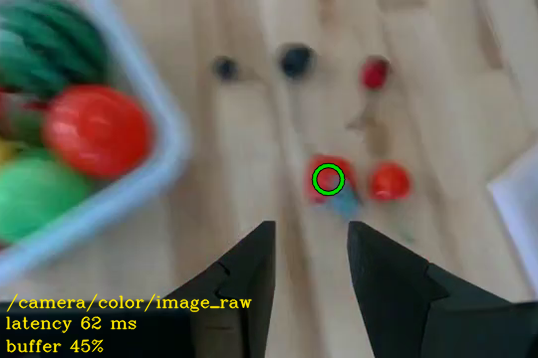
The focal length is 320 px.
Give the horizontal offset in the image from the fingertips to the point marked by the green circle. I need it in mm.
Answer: Right: 14 mm.
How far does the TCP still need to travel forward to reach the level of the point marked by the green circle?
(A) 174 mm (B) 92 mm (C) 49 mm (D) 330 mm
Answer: B
